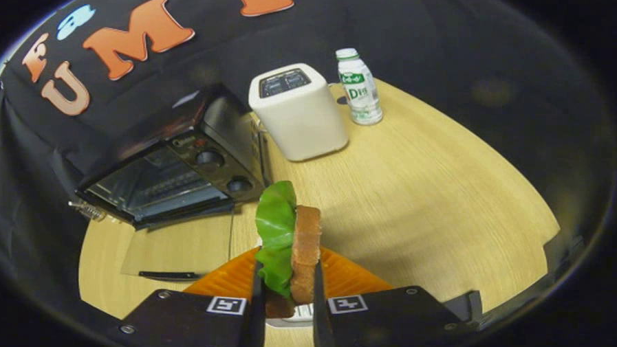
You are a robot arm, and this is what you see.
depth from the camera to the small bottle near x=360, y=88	37.3 cm.
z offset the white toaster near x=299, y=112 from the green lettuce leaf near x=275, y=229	20.1 cm.
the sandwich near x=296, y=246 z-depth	11.6 cm.
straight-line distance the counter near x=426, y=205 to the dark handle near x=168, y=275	41.3 cm.
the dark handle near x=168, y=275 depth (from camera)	28.3 cm.
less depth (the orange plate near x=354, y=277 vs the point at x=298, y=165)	The orange plate near x=354, y=277.
